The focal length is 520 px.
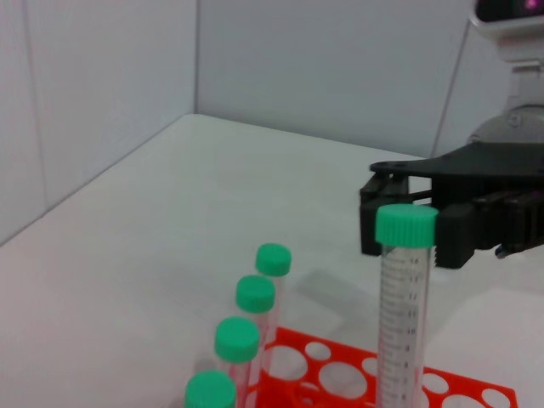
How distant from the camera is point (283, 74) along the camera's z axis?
781mm

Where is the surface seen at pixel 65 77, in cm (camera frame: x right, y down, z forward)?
(-19.3, -12.4, 50.2)

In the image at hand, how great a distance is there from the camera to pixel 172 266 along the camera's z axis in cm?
47.0

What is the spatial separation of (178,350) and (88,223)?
19.3 centimetres

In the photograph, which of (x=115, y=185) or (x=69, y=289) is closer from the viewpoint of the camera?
(x=69, y=289)

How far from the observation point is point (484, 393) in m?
0.318

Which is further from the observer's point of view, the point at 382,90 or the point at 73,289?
the point at 382,90

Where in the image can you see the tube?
(401, 323)

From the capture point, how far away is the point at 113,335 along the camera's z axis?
389mm

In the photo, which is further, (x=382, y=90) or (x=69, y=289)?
(x=382, y=90)

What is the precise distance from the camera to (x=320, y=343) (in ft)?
1.093

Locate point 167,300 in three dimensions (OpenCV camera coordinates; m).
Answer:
(-0.082, 0.078, 0.429)

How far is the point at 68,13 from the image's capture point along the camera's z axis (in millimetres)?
483

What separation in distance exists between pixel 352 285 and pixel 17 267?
29.4cm

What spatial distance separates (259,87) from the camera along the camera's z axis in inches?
31.49

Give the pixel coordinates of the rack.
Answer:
[477, 394]

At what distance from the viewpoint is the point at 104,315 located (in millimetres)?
405

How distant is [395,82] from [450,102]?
82mm

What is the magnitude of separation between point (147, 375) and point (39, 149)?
25.1cm
